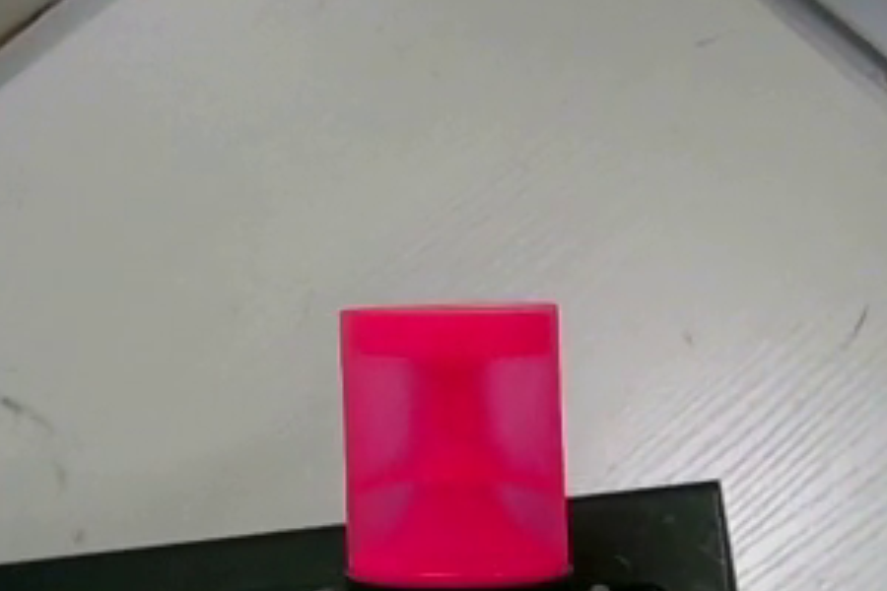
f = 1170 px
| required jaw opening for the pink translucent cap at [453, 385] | 2.4 centimeters. |
